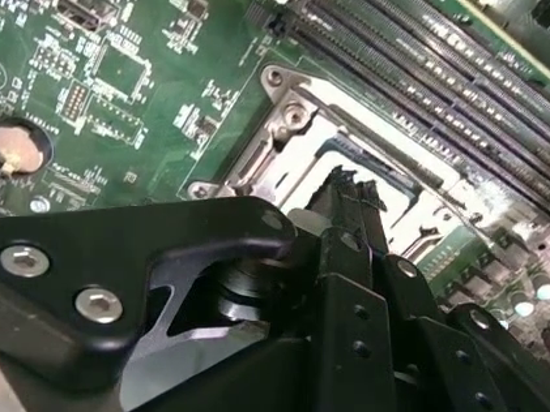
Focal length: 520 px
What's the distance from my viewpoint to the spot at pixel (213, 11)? 17.1 cm
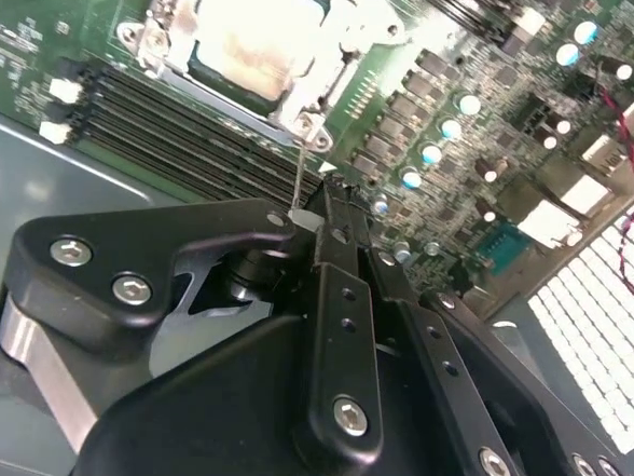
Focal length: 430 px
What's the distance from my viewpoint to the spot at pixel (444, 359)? 8.6 cm
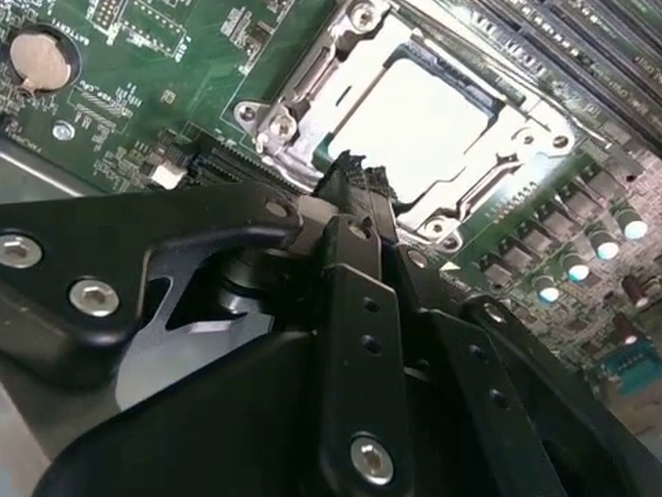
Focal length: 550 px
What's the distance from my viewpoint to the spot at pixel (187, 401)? 6.8 cm
